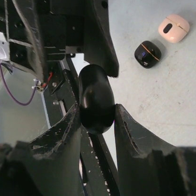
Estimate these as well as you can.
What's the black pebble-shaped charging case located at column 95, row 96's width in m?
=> Best guess: 0.023 m.
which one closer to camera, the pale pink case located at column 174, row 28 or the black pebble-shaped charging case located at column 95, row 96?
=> I'd say the black pebble-shaped charging case.
